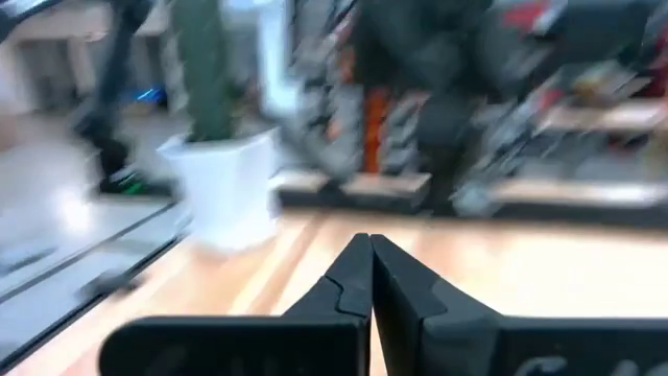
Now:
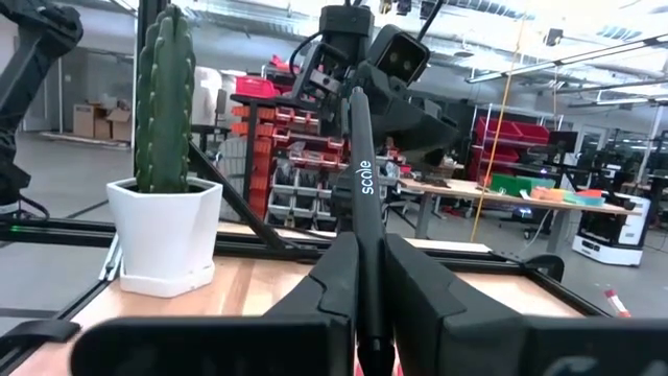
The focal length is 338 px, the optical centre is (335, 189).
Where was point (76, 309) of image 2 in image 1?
[144, 265]
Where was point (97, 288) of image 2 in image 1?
[167, 247]
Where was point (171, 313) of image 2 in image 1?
[225, 274]
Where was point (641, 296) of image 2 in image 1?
out of view
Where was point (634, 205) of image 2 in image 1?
out of view
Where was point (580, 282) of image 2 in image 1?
out of view
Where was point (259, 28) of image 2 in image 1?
out of view
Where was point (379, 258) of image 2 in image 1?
on the gripper
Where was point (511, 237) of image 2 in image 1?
out of view
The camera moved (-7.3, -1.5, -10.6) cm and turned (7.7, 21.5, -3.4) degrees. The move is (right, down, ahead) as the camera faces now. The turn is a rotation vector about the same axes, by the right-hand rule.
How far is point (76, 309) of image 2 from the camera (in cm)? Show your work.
Match in image 1: (144, 265)
Lens distortion: small
Corrected for the turn = (144, 265) rotated by (-7.7, -21.5, 3.4) degrees = (-109, 335)
Parallax in x = -109 - 76 = -185 px
Pixels from centre = -109 - 335 = -444 px
Depth = (focal length * move right - pixels from centre * move ahead) / parallax = (338 * (-7.3) - (-444) * (-10.6)) / (-185) = (-2467.4 - 4706.4) / (-185) = -7173.8 / (-185) = 38.8 cm
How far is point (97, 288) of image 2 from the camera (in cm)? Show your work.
Match in image 1: (167, 247)
Lens distortion: small
Corrected for the turn = (167, 247) rotated by (-7.7, -21.5, 3.4) degrees = (-59, 306)
Parallax in x = -59 - 97 = -156 px
Pixels from centre = -59 - 335 = -394 px
Depth = (focal length * move right - pixels from centre * move ahead) / parallax = (338 * (-7.3) - (-394) * (-10.6)) / (-156) = (-2467.4 - 4176.4) / (-156) = -6643.8 / (-156) = 42.6 cm
